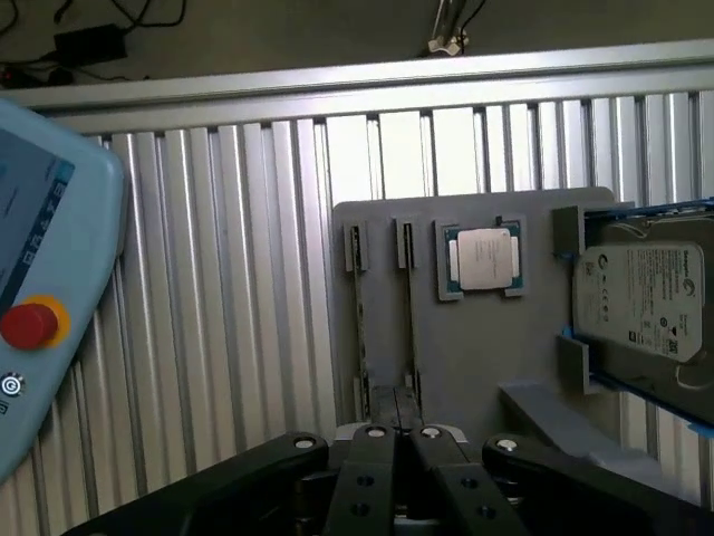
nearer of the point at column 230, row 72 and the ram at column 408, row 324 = The ram at column 408, row 324
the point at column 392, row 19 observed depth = 114 centimeters
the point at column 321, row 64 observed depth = 115 centimeters
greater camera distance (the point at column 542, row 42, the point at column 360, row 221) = The point at column 542, row 42
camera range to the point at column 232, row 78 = 32 centimeters
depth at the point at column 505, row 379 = 33 centimeters
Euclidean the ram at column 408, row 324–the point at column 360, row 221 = 9 centimeters
